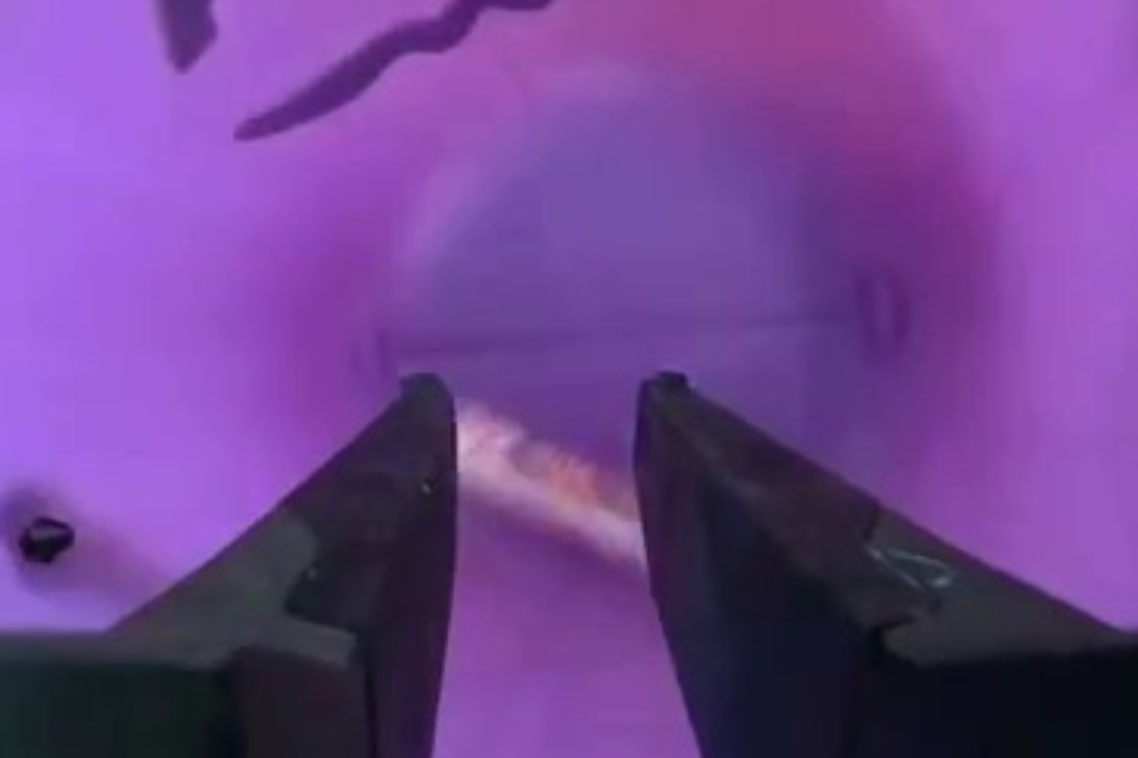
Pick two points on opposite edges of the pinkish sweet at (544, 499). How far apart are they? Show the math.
True span ≈ 1.8 cm
Opposite edges: (532, 530), (565, 452)
Span in the image = √((565 - 532)² + (530 - 452)²) = 85 px
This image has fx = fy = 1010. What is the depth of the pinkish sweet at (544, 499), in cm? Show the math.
Distance = focal length × true span / span in the image = 1010 × 1.8 / 85 = 21.4 cm
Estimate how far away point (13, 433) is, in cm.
14.3
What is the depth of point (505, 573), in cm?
21.3
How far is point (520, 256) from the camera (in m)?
0.230
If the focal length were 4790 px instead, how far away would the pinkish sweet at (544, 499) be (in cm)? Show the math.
Distance = focal length × true span / span in the image = 4790 × 1.8 / 85 = 101.4 cm
